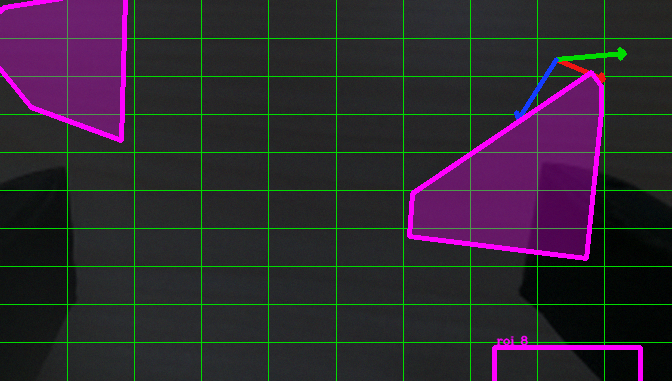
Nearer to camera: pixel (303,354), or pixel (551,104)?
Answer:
pixel (303,354)
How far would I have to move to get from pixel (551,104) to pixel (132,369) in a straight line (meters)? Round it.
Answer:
0.14 m
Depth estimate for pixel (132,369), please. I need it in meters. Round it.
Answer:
0.13 m
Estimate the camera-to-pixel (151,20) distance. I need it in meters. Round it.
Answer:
0.19 m
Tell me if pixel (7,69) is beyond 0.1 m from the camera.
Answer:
yes
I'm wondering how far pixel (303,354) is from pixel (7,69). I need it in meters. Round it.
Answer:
0.13 m
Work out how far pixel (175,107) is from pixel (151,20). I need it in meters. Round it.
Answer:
0.04 m
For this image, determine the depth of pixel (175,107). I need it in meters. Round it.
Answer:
0.17 m
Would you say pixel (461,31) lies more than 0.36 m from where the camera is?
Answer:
no
